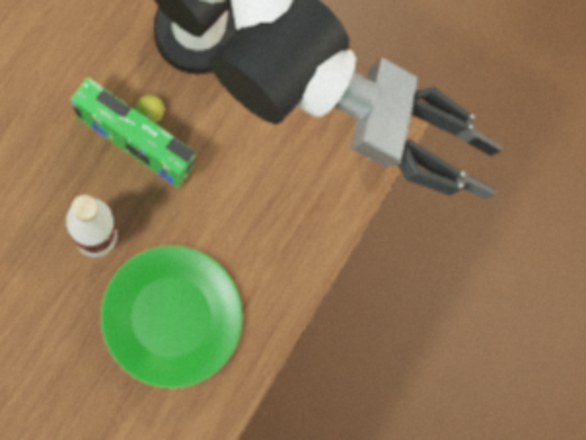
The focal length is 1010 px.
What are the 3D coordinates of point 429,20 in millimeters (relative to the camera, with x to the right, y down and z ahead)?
(332, -490, 2525)

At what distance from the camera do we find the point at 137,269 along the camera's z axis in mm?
1442

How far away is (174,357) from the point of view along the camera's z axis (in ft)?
4.718

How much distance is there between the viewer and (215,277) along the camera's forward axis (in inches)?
57.26

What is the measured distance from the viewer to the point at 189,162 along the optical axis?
4.650 ft

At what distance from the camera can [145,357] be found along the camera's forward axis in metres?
1.428

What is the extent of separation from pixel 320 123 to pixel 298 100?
1.525 feet

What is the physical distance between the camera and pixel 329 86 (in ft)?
3.497

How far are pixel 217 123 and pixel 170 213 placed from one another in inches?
6.02

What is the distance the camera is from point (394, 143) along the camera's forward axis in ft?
3.626

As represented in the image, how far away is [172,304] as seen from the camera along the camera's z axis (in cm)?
145.0

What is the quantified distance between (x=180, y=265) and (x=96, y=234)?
184mm

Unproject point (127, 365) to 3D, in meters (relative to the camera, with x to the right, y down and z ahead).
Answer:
(-0.231, 0.203, 1.413)

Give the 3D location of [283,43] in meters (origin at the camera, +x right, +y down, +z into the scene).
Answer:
(-0.010, -0.179, 1.030)

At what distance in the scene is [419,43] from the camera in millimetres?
2511
